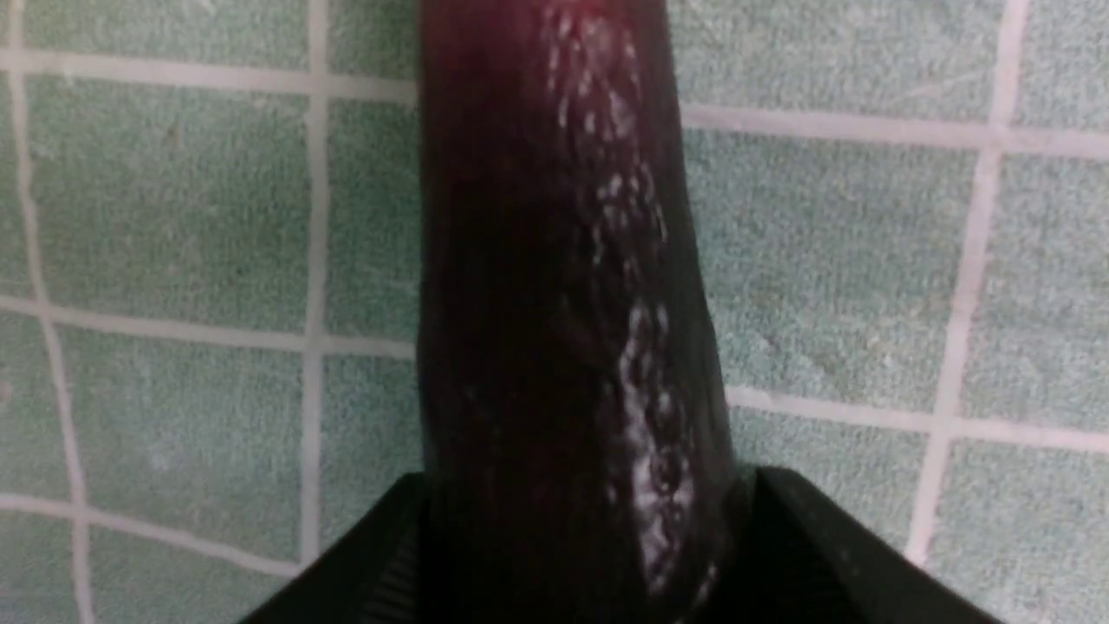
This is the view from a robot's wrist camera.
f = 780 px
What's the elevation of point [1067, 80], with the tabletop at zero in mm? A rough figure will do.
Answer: It's 0 millimeters up.
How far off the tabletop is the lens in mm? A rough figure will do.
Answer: The camera is at 116 millimeters.
